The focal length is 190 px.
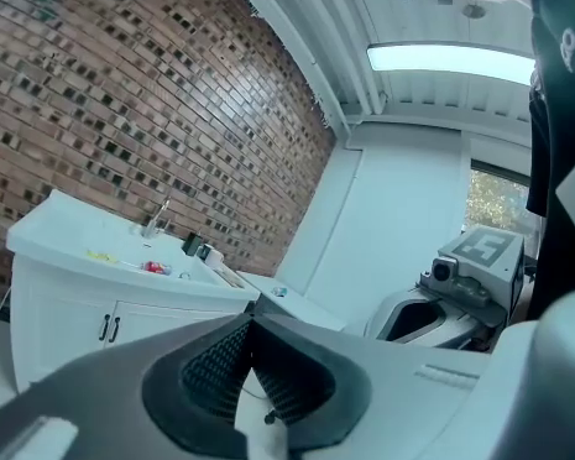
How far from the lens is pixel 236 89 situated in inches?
38.84

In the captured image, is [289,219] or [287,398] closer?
[287,398]

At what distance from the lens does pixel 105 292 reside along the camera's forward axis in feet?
1.295

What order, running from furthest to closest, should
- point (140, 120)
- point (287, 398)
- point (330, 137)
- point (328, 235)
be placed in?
point (330, 137) > point (328, 235) > point (140, 120) > point (287, 398)

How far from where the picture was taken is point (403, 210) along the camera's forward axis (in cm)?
157.4

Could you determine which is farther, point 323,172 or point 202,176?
point 323,172

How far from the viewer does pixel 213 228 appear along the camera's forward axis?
119.0 centimetres

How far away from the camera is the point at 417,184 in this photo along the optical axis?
5.164 ft

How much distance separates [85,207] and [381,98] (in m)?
2.583

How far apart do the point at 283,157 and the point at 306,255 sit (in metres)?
0.948

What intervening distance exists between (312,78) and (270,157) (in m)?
0.889

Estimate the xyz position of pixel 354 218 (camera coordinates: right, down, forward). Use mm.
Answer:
(632, -109, 1759)

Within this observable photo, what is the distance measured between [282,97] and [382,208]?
1282mm

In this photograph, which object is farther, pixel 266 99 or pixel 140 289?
pixel 266 99

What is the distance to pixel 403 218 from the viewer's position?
1.555 m

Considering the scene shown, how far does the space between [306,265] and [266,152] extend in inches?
43.11

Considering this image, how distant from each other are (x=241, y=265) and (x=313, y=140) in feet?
4.529

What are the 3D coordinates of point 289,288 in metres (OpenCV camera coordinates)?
(0.033, 0.568, 1.773)

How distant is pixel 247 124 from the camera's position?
1144mm

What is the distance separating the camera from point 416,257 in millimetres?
1411

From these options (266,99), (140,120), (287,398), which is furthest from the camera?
(266,99)

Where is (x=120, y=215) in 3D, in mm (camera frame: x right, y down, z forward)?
(-825, -71, 705)

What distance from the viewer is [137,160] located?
2.286ft
